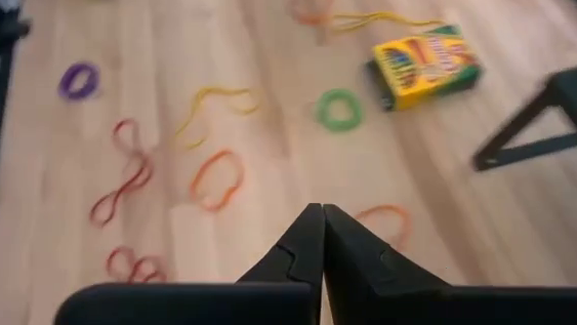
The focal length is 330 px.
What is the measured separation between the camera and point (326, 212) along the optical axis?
98mm

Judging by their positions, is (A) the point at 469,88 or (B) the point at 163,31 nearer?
(A) the point at 469,88

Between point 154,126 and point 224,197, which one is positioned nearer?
point 224,197

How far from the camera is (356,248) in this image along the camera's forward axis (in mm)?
73

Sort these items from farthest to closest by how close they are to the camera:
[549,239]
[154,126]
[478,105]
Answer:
1. [154,126]
2. [478,105]
3. [549,239]

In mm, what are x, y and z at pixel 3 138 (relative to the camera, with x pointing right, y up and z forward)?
(-345, 29, 405)

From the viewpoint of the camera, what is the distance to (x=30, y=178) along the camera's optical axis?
1.240 ft

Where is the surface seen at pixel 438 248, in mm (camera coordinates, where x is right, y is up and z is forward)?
(137, -79, 298)

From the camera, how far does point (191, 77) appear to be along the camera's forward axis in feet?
1.348

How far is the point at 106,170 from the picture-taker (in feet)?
1.217

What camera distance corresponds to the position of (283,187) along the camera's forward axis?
33.9 cm

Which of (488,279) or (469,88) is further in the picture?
(469,88)

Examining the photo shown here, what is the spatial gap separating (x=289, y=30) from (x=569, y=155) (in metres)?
0.338

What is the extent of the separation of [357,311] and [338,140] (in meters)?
0.293

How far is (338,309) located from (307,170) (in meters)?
0.263

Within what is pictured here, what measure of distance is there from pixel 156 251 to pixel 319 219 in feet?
0.930

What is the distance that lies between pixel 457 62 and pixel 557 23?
0.521 feet

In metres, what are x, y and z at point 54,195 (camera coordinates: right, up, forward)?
(-0.256, -0.036, 0.366)

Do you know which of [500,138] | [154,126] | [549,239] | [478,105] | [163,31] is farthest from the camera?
[163,31]

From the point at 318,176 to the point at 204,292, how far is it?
308 mm

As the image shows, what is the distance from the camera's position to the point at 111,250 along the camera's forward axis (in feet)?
1.094

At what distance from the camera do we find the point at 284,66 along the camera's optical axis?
1.321 feet

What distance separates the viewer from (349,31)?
413mm
